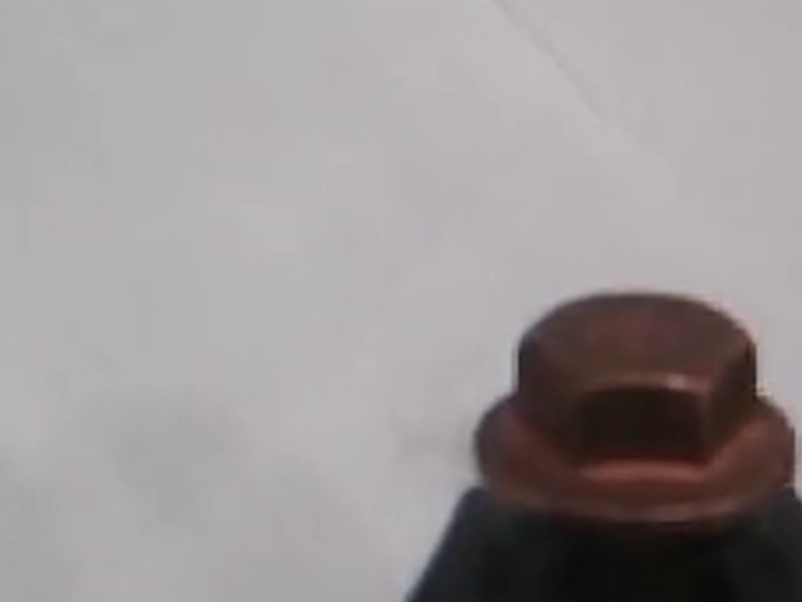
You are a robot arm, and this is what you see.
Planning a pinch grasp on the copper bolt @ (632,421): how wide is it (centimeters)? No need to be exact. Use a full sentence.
A grasp on the copper bolt @ (632,421) requires a jaw opening of about 2 centimeters.
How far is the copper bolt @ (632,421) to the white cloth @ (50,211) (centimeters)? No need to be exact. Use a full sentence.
From the copper bolt @ (632,421) to the white cloth @ (50,211) it is 38 centimeters.
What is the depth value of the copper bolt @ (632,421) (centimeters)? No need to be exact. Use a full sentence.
Along the camera's viewing axis, the copper bolt @ (632,421) is 11 centimeters out.
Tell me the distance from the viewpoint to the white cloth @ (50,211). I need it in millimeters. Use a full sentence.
The z-distance from the camera to the white cloth @ (50,211) is 461 millimeters.
